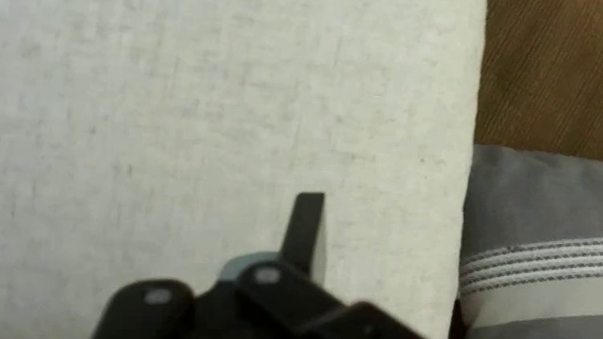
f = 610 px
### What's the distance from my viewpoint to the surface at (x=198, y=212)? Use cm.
27.2 centimetres.

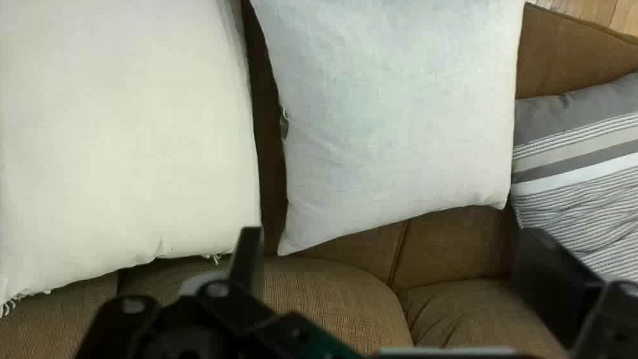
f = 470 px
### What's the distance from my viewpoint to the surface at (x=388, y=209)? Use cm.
75.8 centimetres.

